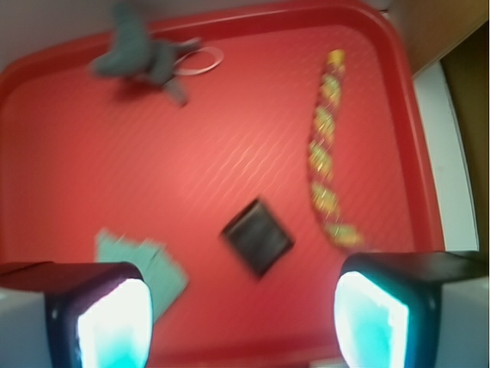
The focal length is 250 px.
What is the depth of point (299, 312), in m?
0.206
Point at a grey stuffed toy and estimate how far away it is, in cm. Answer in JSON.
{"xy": [138, 57], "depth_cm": 18.1}
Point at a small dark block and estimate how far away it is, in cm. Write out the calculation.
Pixel: (254, 233)
Endpoints: (238, 214), (276, 258)
Size in pixels = sqrt((276 - 238)^2 + (258 - 214)^2) = 58 px
Physical size: about 4.4 cm
Depth = focal length * physical size / size in pixels = 250 * 4.4 / 58 = 19.0 cm
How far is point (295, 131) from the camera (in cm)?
22.0
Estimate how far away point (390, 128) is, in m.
0.218
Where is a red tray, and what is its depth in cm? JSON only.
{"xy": [99, 153], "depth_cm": 22.1}
